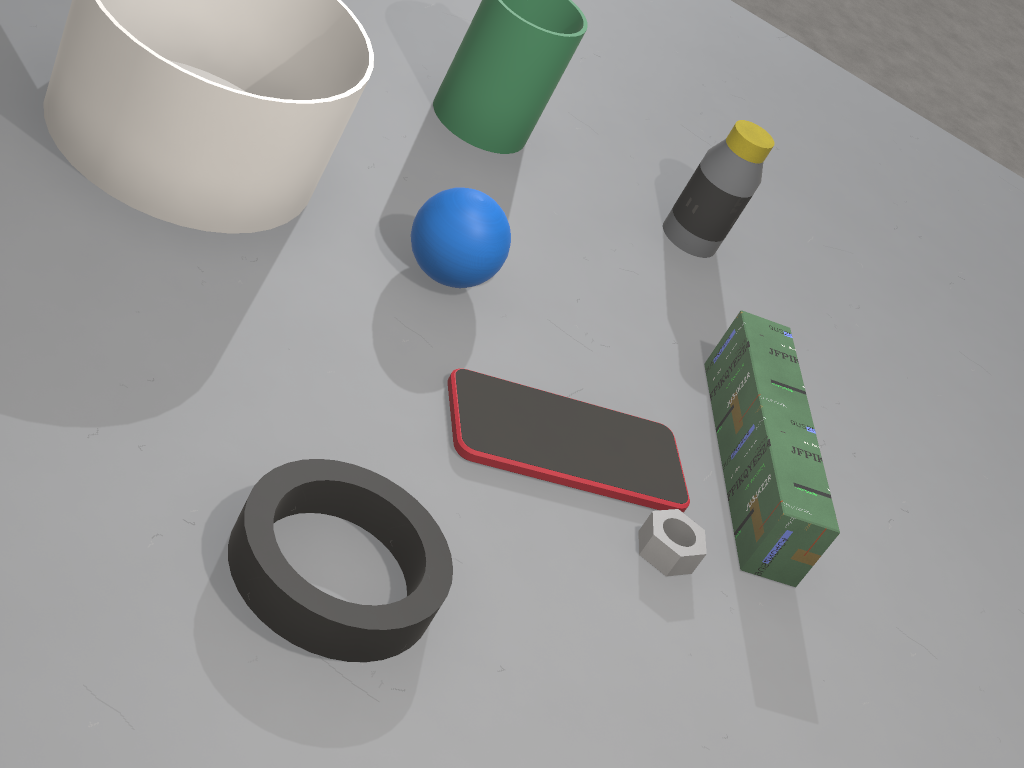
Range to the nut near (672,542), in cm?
89.6 cm.
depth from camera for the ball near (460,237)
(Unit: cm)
96.8 cm.
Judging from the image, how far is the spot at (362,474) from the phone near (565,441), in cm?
15.5 cm.
